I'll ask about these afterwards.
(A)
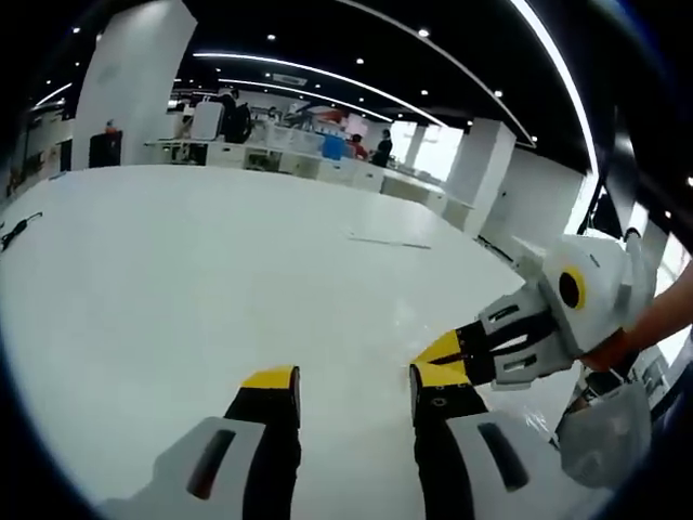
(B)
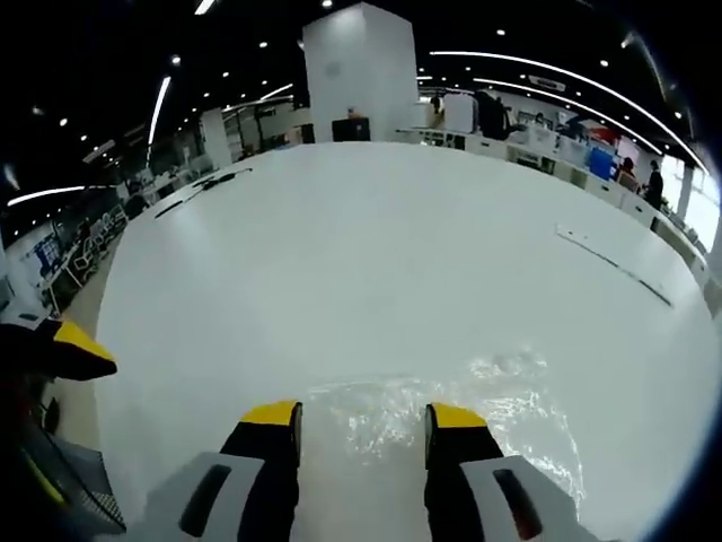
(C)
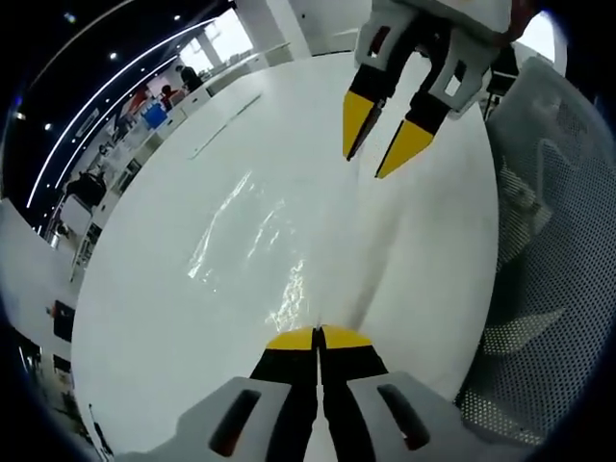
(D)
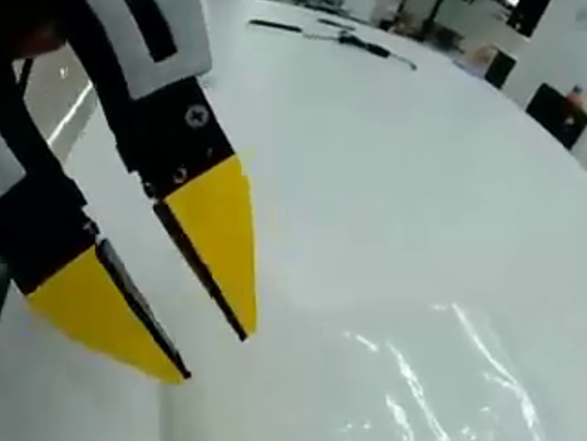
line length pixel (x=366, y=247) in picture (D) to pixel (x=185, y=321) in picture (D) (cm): 14.9
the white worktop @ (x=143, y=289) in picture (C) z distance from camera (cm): 24.8
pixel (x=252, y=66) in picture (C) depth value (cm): 222.4
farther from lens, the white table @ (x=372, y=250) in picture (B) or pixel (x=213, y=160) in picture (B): pixel (x=213, y=160) in picture (B)
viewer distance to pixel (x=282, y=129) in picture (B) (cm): 448.6
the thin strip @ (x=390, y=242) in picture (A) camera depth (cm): 61.0
